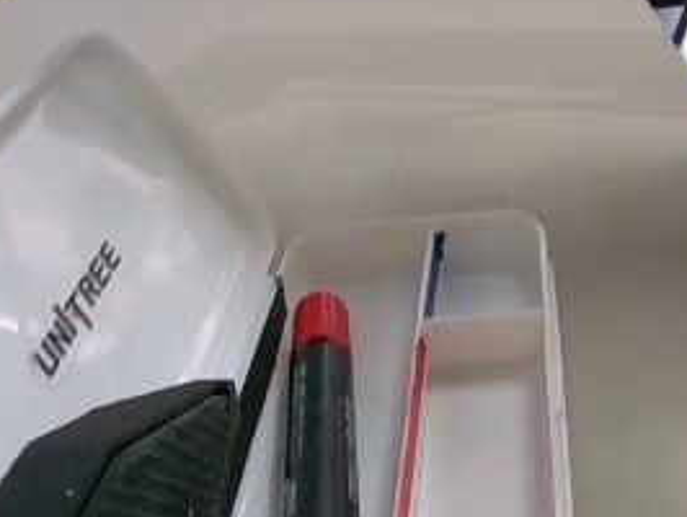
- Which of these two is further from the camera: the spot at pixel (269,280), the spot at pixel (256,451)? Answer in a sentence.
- Between the spot at pixel (269,280) and the spot at pixel (256,451), the one lying at greater depth is the spot at pixel (269,280).
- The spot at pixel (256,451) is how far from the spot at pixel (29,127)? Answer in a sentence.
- As the crow flies, the spot at pixel (29,127) to the spot at pixel (256,451) is 9.8 cm.
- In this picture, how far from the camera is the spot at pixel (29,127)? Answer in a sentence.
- The spot at pixel (29,127) appears at a camera distance of 27.2 cm.
